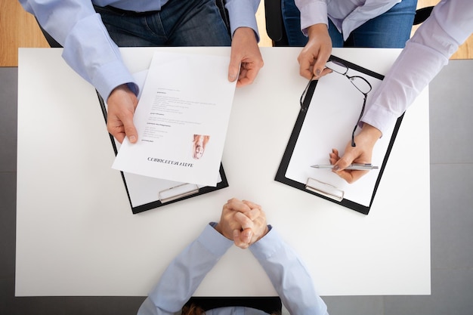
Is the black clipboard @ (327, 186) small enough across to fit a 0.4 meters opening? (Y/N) Y
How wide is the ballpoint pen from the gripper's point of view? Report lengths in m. 0.011 meters
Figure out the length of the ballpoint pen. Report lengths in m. 0.142 meters
